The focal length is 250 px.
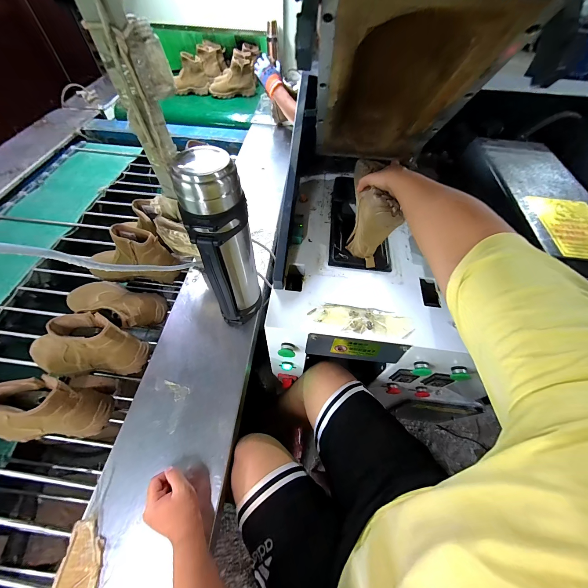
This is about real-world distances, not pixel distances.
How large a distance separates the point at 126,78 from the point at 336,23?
0.32 metres

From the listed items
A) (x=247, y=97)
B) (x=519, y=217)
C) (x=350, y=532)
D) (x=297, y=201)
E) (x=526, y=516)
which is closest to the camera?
(x=526, y=516)

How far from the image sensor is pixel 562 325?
0.635ft

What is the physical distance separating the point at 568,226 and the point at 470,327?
459mm

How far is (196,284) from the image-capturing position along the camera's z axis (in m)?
0.74

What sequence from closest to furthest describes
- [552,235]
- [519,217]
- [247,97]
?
[552,235], [519,217], [247,97]

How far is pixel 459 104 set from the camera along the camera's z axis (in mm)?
469

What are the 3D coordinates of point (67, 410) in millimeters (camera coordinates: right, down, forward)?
(-436, 225, 481)

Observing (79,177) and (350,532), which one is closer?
(350,532)

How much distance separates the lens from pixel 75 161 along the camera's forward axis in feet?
3.65

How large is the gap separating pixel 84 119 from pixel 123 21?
52.72 inches

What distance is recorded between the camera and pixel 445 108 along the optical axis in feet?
1.59

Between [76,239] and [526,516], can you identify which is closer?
[526,516]

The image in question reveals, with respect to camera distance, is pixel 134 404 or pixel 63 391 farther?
pixel 134 404

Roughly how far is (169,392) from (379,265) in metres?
0.57

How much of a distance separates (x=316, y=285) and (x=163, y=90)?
1.455 feet

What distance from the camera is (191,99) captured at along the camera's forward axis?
1488mm

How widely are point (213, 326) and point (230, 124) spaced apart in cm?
126.2

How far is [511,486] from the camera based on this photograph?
0.583ft

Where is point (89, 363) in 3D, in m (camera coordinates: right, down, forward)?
(-0.469, 0.159, 0.573)

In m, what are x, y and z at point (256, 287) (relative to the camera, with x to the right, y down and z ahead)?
(-0.096, -0.018, 0.647)

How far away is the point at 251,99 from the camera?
4.889 feet

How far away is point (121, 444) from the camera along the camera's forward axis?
1.680 feet
